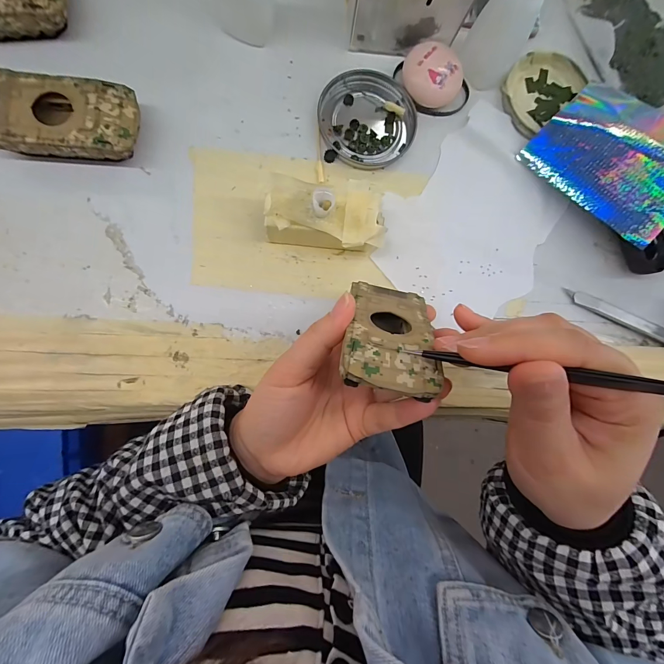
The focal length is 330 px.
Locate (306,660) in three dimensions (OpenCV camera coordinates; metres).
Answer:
(-0.012, 0.150, 0.151)

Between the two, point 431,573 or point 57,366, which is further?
point 57,366

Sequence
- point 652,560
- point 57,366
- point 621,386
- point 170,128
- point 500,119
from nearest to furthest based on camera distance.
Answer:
point 621,386, point 652,560, point 57,366, point 170,128, point 500,119

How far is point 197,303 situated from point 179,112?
15.1 centimetres

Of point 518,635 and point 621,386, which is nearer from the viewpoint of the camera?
point 621,386

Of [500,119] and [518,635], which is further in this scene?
[500,119]

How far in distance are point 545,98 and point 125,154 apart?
35.2 centimetres

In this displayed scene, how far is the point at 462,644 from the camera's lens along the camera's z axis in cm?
16.4

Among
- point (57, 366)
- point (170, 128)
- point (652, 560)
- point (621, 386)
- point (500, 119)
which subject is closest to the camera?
point (621, 386)

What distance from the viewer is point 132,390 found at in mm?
234

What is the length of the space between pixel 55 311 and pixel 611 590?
382 mm

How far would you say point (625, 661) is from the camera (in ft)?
0.665

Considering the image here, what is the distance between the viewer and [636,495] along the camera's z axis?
0.602 ft

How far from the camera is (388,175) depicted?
10.69 inches

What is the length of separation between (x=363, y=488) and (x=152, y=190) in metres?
0.282

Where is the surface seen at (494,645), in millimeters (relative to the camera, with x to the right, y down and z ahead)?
(81, 156, 165)

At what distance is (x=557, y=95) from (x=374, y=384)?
33.3cm

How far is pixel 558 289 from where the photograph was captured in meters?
0.281

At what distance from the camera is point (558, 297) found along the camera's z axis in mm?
280

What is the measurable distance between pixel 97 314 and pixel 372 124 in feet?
0.847

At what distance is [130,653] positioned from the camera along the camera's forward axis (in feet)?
0.412

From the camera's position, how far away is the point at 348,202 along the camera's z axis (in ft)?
0.756

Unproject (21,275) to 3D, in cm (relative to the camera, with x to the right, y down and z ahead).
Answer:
(-22.0, -4.1, 23.5)
